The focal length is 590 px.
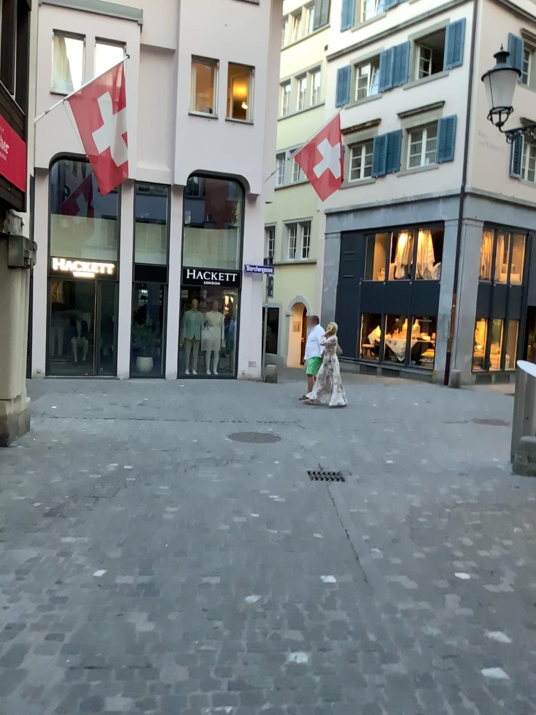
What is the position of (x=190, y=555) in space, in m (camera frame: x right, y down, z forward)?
(-0.48, 1.29, 3.70)

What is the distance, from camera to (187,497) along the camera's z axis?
16.3ft

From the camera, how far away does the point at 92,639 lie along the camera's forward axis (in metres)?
2.61

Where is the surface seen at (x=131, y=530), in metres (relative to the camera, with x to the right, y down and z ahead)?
(-0.94, 1.25, 4.09)

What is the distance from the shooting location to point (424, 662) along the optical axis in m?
2.61

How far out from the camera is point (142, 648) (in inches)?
101

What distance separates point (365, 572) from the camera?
3611mm

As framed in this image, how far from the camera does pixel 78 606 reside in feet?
9.59

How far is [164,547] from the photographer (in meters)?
3.82

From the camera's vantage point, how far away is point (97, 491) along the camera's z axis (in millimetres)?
4992

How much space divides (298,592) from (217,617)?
0.55 metres

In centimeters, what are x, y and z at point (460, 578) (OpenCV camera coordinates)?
(117, 138, 359)

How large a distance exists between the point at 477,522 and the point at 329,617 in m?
2.20

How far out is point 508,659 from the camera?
266 centimetres
